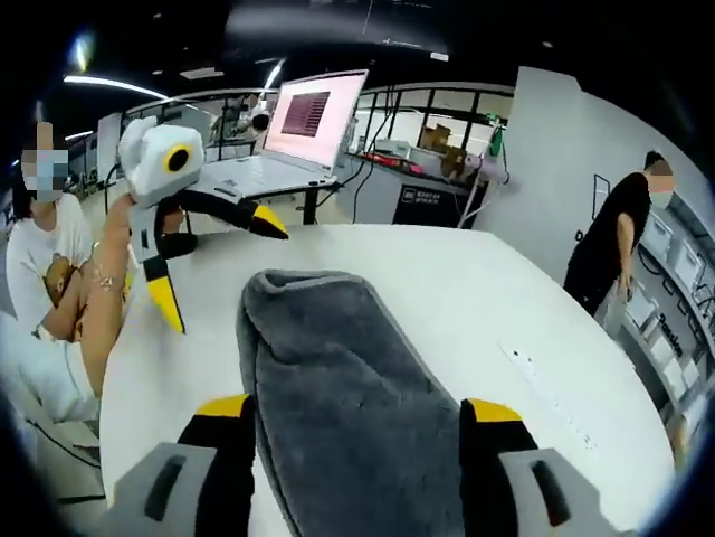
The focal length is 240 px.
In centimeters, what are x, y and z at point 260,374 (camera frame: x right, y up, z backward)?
(-9.1, -8.1, -19.5)

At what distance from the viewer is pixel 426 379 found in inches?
8.61

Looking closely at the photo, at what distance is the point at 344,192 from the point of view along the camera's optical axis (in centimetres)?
267.2

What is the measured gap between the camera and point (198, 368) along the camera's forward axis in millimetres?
207

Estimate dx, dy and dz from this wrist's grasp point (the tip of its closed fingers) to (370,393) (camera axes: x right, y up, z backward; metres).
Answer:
(-0.001, -0.039, -0.067)

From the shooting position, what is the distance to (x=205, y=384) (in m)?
0.196

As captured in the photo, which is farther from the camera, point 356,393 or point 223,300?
point 223,300

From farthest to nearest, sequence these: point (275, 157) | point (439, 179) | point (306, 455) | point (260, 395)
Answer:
point (439, 179) → point (275, 157) → point (260, 395) → point (306, 455)

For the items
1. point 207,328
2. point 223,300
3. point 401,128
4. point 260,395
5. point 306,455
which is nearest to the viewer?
point 306,455

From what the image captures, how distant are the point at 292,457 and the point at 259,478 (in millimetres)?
47

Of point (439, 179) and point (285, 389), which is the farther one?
point (439, 179)

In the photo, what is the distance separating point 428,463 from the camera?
145mm

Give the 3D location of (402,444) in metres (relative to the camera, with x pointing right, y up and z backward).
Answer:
(0.037, -0.130, -0.161)

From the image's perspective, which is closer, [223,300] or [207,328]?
[207,328]

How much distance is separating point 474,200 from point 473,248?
191.1 cm

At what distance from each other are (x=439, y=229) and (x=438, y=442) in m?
0.680

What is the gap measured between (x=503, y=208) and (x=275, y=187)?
2420mm

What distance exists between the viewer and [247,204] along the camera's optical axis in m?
0.223

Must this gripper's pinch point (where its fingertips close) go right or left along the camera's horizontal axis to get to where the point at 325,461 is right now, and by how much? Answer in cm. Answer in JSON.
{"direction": "left", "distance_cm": 3.7}

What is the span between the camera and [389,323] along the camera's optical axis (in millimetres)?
271

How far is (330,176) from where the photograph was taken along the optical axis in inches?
16.32

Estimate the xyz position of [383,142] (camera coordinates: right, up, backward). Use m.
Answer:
(0.283, 1.621, -2.261)

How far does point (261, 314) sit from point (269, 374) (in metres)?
0.069

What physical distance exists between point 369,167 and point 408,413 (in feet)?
7.741

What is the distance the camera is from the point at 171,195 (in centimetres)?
16.6

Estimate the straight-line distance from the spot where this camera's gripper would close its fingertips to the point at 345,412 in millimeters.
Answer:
76

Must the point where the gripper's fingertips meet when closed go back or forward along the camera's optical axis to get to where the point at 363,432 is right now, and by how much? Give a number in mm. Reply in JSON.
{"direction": "forward", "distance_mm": 41}
